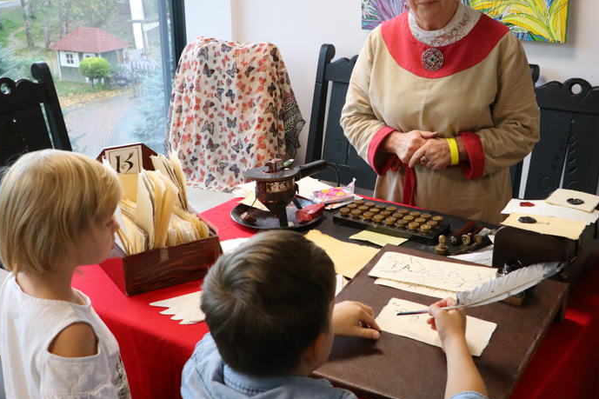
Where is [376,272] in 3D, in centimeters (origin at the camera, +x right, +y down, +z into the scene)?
(18, 17, 147)

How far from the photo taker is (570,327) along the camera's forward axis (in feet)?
4.36

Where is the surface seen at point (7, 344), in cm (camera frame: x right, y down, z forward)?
(-53, 26, 120)

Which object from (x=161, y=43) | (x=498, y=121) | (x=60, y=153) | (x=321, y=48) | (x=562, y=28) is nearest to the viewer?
(x=60, y=153)

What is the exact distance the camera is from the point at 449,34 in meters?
1.96

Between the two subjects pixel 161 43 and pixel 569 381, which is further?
pixel 161 43

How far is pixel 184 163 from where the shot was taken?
329cm

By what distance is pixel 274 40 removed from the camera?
3418 mm

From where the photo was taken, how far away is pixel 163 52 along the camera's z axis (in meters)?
3.73

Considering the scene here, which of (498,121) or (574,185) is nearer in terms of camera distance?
(498,121)

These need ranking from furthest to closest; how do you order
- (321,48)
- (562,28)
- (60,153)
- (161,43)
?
(161,43), (321,48), (562,28), (60,153)

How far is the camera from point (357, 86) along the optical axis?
2.19m

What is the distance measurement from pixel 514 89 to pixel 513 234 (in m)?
0.68

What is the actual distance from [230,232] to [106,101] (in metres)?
1.88

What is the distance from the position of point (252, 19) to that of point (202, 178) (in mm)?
921

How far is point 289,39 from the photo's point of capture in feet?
11.0

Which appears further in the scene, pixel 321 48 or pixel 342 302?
pixel 321 48

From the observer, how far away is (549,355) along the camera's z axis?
1238 millimetres

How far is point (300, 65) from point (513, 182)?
50.2 inches

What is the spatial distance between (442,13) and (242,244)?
1299 millimetres

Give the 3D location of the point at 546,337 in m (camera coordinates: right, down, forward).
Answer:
(0.50, 0.28, 1.29)

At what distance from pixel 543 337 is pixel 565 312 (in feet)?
0.44

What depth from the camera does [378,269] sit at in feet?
4.87
